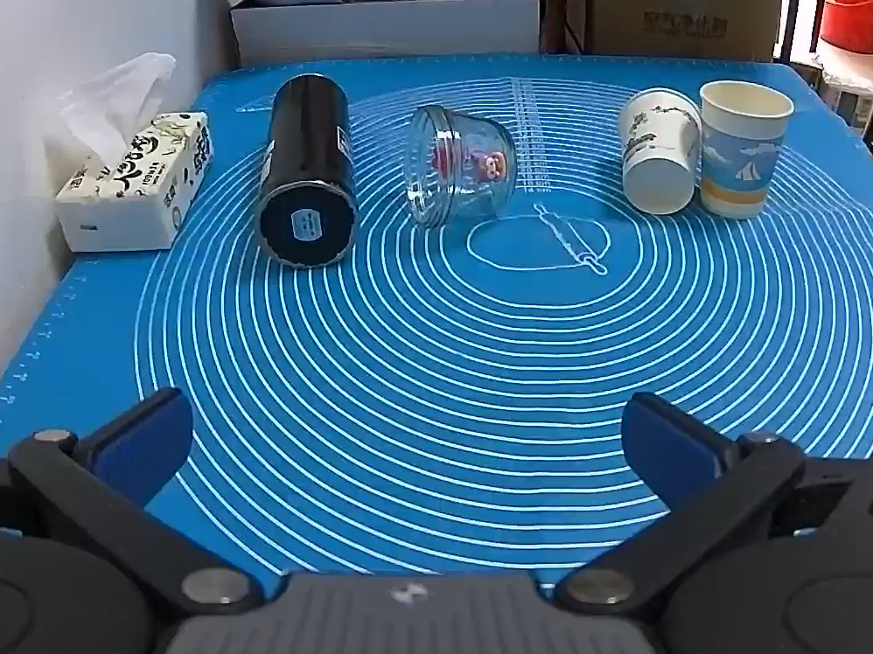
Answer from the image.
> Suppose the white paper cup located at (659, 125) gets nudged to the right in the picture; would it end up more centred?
No
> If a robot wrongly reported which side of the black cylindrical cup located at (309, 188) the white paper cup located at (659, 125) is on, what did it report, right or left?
Left
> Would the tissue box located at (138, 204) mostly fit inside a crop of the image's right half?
No
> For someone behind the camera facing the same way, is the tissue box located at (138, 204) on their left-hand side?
Yes
